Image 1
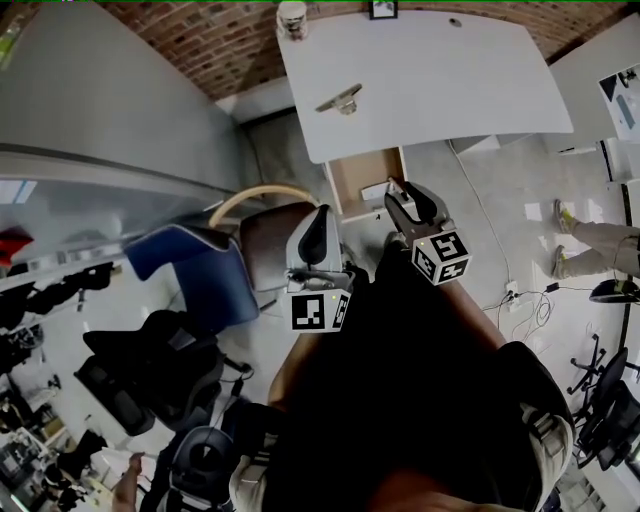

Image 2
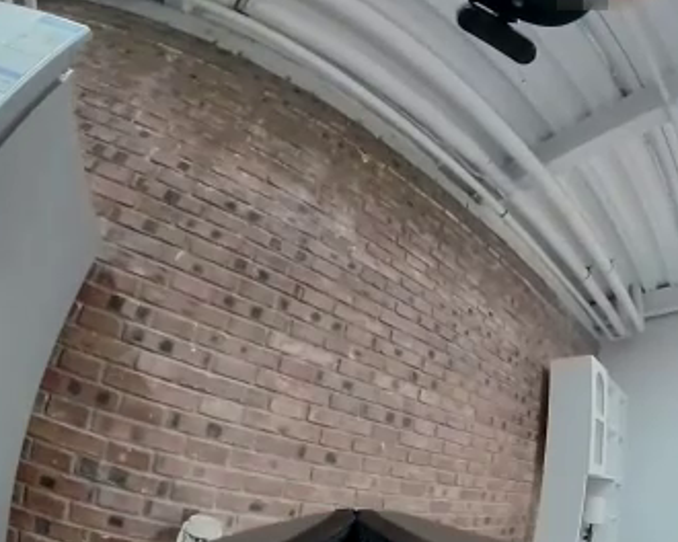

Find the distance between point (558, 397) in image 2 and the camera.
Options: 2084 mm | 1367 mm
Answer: 1367 mm
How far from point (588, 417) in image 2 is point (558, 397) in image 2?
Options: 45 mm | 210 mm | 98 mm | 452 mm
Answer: 210 mm
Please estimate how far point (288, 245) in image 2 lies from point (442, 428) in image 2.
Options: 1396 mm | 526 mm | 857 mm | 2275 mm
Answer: 857 mm
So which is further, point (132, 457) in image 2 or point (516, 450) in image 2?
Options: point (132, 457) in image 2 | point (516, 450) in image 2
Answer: point (516, 450) in image 2
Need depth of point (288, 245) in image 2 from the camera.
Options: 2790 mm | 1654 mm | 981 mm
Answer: 981 mm
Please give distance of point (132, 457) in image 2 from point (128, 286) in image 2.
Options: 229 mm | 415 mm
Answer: 415 mm
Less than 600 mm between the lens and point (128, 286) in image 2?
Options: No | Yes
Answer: No
